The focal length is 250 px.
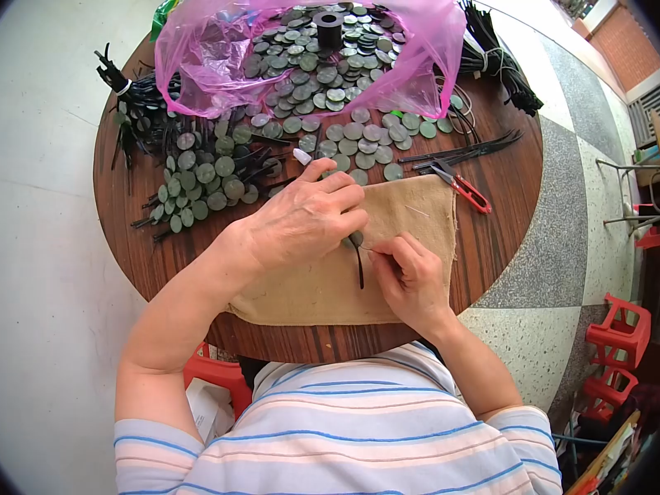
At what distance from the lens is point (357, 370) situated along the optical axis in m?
0.282

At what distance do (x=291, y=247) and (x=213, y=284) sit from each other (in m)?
0.078

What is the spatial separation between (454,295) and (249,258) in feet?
0.852

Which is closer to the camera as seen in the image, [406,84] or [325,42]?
[406,84]

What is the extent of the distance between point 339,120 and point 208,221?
8.90 inches

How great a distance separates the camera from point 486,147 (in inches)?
11.67

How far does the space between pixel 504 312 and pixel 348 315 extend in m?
1.047

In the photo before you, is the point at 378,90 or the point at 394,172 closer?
the point at 378,90

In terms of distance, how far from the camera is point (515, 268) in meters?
0.953

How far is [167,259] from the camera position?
325 mm

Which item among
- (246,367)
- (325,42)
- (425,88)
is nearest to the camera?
(425,88)

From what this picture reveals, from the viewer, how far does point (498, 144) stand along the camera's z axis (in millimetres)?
297

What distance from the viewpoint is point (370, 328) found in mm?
310

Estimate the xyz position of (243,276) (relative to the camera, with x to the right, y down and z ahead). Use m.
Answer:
(-0.078, 0.027, 0.221)

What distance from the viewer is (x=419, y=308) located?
244 millimetres

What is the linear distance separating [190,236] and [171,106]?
18.3 cm

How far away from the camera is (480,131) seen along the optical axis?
0.301m

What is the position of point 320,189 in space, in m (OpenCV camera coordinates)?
(-0.009, -0.056, 0.239)

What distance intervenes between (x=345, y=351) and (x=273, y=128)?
1.024 feet

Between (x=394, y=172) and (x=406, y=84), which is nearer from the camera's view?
(x=406, y=84)

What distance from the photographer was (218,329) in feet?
1.048

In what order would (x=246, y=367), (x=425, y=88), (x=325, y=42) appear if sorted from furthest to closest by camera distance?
(x=246, y=367) → (x=325, y=42) → (x=425, y=88)

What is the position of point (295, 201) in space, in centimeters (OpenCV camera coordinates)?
(-3.2, -4.2, 23.0)
